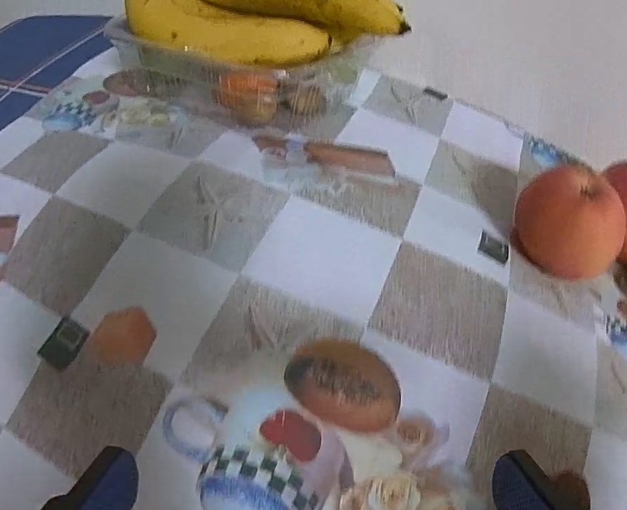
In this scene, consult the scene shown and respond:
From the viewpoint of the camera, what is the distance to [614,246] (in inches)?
8.31

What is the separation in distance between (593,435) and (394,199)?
180 millimetres

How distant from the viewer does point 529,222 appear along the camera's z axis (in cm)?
23.3

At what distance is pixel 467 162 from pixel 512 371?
167 mm

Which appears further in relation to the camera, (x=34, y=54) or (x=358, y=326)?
(x=34, y=54)

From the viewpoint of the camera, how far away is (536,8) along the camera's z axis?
10.54 inches

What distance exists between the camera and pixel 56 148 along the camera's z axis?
26.0 centimetres

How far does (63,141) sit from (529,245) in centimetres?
32.0

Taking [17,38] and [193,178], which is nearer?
[193,178]

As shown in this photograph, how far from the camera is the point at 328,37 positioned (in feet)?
0.864

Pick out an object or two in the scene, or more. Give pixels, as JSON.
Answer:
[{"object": "clear tray", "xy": [346, 68]}]

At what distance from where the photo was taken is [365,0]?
236 mm

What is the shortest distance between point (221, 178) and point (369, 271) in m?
0.104

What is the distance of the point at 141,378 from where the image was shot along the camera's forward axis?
176 millimetres

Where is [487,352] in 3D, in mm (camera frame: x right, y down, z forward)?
(88, 47, 200)

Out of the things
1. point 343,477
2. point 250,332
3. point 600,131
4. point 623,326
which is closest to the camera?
point 343,477

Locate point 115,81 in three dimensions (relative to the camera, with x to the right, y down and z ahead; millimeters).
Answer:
(-167, -156, 321)

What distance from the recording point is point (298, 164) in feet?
0.879
